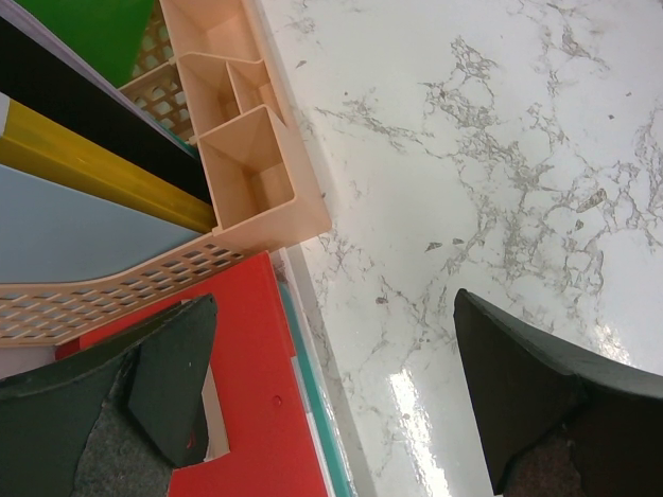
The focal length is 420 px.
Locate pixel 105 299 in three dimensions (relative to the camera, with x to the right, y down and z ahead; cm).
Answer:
(-19.6, 4.4, 36.1)

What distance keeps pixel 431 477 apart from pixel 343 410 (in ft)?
0.27

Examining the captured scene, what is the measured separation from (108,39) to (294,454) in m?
0.39

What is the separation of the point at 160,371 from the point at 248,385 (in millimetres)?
238

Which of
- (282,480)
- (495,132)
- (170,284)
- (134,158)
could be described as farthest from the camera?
(170,284)

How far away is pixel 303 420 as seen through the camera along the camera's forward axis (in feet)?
0.99

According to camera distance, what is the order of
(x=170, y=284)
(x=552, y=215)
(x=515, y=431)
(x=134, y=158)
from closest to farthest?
(x=515, y=431) < (x=134, y=158) < (x=552, y=215) < (x=170, y=284)

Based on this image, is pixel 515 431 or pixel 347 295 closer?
pixel 515 431

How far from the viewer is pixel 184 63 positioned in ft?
1.16

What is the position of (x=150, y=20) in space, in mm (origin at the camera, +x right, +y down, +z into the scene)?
(-168, -211, 384)

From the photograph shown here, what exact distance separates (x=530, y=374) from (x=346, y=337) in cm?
26.9

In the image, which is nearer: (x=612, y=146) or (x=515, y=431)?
(x=515, y=431)

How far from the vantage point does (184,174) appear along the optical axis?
313 millimetres

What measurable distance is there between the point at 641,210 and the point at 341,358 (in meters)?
0.26

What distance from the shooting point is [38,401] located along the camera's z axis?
0.205 feet

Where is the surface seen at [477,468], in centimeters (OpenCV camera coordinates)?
(11.0, 16.5, 30.6)

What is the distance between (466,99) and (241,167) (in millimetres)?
210

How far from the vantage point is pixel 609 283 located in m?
0.30

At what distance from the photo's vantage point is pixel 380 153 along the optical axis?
14.79 inches

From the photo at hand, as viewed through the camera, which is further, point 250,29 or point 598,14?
point 250,29

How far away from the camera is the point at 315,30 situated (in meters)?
0.42

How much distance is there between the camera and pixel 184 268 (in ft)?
1.16

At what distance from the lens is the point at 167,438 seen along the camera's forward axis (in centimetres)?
10.6
